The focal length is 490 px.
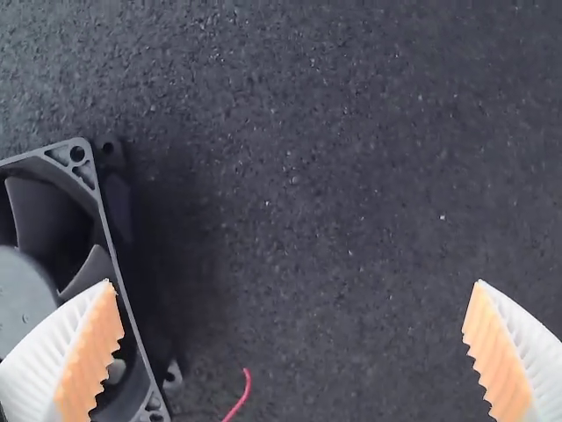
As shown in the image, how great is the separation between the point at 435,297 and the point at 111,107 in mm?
131

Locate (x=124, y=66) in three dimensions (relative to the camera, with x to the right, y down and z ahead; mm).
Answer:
(-55, -52, 147)

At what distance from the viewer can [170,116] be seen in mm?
151

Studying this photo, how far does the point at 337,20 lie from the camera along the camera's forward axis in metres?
0.149

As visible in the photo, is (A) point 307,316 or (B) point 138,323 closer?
(B) point 138,323

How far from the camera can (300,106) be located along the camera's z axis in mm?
153

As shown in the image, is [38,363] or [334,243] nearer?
[38,363]

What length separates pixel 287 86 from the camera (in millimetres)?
152

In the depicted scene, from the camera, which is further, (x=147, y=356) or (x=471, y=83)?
(x=471, y=83)

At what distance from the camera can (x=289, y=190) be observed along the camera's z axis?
0.157m

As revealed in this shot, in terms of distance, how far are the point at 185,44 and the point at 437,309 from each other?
0.128 metres

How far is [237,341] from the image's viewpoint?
0.165 m

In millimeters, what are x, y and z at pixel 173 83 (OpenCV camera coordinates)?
(-37, -45, 149)

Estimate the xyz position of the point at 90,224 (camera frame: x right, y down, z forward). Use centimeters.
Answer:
(-5.8, 0.1, 13.1)

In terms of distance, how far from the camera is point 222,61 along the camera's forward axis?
14.9 centimetres

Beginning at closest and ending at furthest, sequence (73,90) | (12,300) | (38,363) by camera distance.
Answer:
(38,363) < (12,300) < (73,90)

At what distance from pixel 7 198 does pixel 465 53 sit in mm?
161

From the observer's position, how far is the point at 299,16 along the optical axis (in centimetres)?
14.8

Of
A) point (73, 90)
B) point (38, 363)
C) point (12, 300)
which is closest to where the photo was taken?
point (38, 363)

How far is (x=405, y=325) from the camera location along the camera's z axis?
0.167 meters

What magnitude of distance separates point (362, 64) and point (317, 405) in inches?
4.87

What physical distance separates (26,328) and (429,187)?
0.142 m

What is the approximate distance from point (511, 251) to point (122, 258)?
5.35 inches
